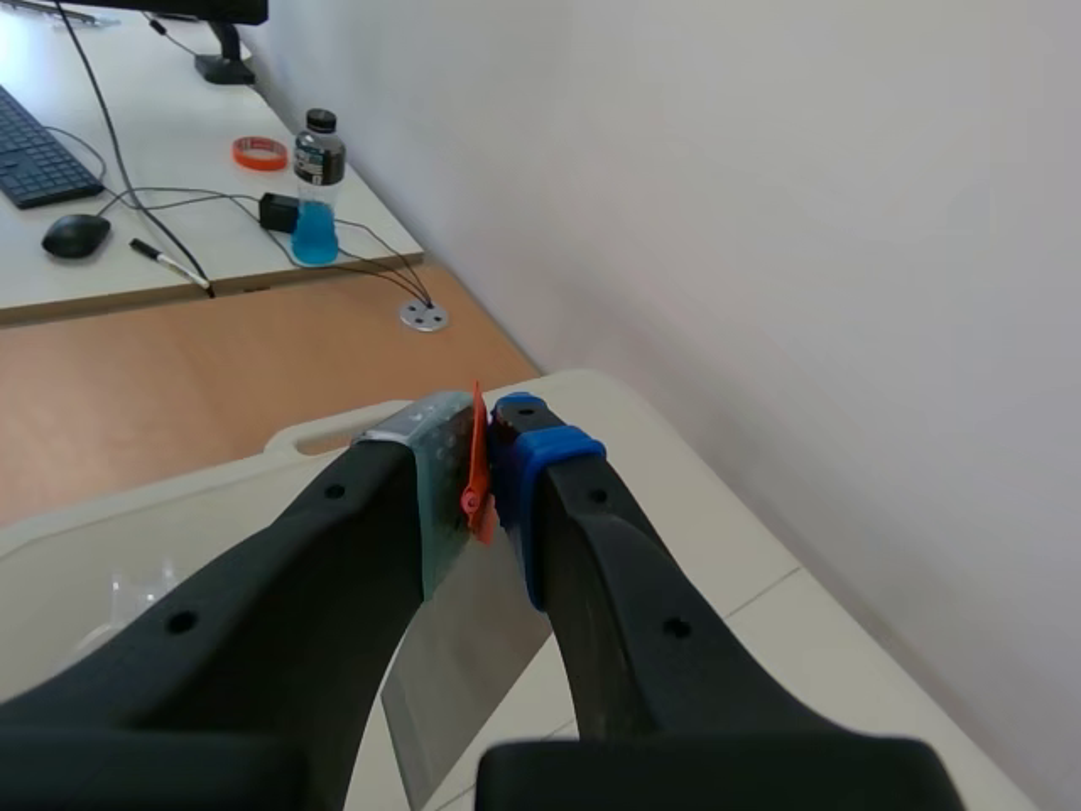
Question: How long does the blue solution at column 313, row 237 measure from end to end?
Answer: Roughly 9.1 cm

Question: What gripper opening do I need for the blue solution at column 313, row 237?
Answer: Roughly 6.1 cm

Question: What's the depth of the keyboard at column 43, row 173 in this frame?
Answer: Roughly 94.6 cm

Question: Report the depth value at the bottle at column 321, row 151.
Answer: Roughly 87.6 cm

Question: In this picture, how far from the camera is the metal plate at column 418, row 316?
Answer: Roughly 99.0 cm

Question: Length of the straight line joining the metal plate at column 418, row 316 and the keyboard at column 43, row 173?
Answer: Roughly 57.8 cm

